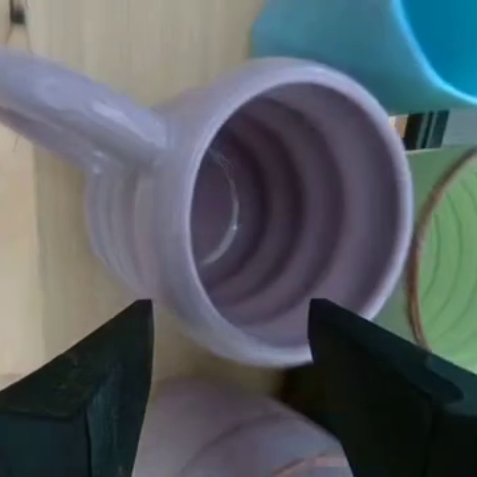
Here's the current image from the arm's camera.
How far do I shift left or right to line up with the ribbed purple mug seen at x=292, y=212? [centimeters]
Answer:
right 2.7 centimeters
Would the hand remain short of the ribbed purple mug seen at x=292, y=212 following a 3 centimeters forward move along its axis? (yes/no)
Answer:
yes
